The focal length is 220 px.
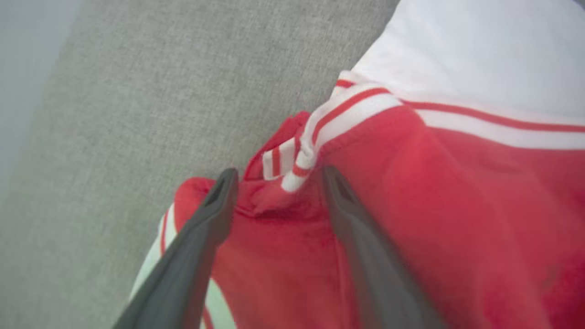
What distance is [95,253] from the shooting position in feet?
0.419

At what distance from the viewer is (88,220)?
0.432 feet

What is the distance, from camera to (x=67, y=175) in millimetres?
140

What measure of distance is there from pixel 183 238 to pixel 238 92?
8.5 cm

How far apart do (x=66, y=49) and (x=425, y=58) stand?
24.9 cm

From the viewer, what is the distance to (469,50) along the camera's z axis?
4.30 inches

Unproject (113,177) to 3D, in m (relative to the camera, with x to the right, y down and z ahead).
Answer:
(-0.109, 0.013, 0.132)

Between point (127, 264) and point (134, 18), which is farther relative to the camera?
point (134, 18)

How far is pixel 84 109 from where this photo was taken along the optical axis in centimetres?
14.5

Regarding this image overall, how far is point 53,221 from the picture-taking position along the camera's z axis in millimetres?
138

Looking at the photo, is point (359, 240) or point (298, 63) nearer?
point (359, 240)

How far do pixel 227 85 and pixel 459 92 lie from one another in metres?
0.121

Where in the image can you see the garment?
(457, 205)

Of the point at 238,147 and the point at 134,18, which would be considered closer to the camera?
the point at 238,147

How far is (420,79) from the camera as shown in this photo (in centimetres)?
10.8

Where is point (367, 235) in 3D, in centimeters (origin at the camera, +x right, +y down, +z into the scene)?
(2.4, 2.5, 7.0)

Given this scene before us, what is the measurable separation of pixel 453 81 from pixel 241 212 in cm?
12.2

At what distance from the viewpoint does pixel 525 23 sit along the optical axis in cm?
10.8
